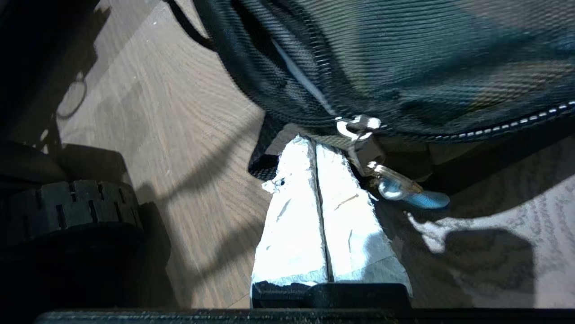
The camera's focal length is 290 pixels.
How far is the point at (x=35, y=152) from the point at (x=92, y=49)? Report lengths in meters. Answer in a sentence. As the crow flies, the point at (x=35, y=152) to the point at (x=92, y=49) is 0.207 metres.
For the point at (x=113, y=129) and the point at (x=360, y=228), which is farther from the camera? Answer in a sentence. Of the point at (x=113, y=129) and the point at (x=360, y=228), the one farther from the camera is the point at (x=113, y=129).
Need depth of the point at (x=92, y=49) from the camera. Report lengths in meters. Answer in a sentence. The z-distance from the camera to the point at (x=92, y=49) is 0.517 metres.
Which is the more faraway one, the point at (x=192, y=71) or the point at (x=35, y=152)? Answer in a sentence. Between the point at (x=192, y=71) and the point at (x=35, y=152), the more distant from the lens is the point at (x=35, y=152).
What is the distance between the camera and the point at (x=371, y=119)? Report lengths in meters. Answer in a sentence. Measured from the camera, the point at (x=371, y=119) is 0.081 metres away.
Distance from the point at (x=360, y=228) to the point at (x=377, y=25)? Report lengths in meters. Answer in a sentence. The distance of the point at (x=377, y=25) from the point at (x=360, y=228) is about 0.061 metres.
